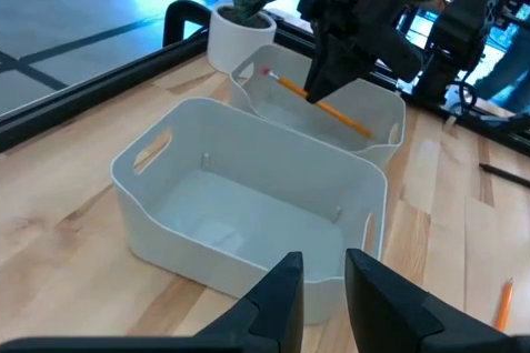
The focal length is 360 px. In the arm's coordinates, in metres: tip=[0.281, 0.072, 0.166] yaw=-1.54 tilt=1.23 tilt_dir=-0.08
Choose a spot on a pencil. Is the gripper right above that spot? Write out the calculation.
Pencil: at (341, 117)
Spot straight below the gripper: below the picture
Offset right in the picture ~ 0.100 m
Offset up in the picture ~ 0.376 m
Picture right, in the arm's axes = (cos(yaw), sin(yaw)) = (cos(-1.54), sin(-1.54)) = (0.031, -1.000)
Picture up, in the arm's axes = (-sin(yaw), cos(yaw)) = (1.000, 0.031)
Move = offset right * picture right + offset up * picture up = 0.100 * (0.031, -1.000) + 0.376 * (1.000, 0.031) = (0.379, -0.088) m
Target = tip + move = (0.281, 0.072) + (0.379, -0.088) = (0.660, -0.016) m
Length of the move = sqrt(0.379**2 + (-0.088)**2) = 0.389 m
Lined up (within 0.02 m)? 0.389 >= 0.02, so no
